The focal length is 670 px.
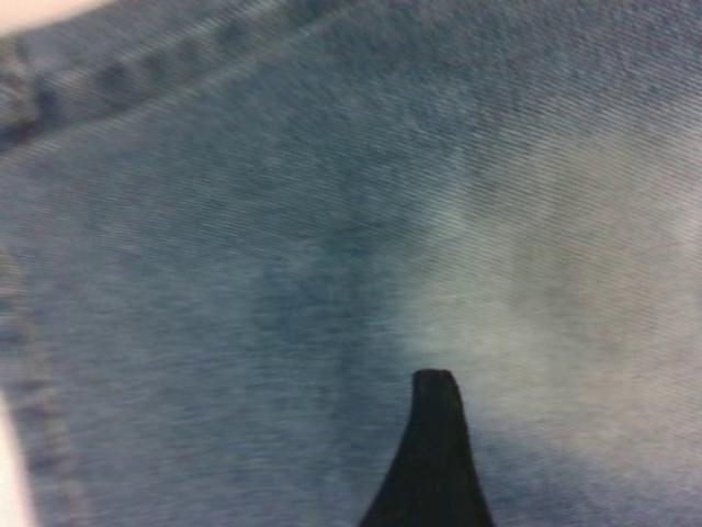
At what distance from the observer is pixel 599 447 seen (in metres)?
0.176

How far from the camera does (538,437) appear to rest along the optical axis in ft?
0.584

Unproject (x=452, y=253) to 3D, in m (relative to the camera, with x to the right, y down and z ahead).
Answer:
(0.024, -0.005, 0.171)

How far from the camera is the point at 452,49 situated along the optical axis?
161 millimetres

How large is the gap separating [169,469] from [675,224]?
15.0 centimetres

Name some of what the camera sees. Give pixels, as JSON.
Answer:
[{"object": "faded denim", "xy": [330, 219]}]

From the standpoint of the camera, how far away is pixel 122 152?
6.95 inches

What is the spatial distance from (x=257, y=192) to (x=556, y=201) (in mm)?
75

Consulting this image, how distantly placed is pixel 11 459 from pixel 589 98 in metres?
0.189

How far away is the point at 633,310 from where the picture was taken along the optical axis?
0.551ft

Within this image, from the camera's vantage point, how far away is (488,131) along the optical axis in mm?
164

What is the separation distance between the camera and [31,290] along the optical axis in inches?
7.39

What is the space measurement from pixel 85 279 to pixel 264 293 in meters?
0.050

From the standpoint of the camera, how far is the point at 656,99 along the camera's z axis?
157 mm

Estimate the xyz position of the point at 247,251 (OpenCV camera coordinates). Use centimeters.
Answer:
(-2.9, -0.5, 17.8)
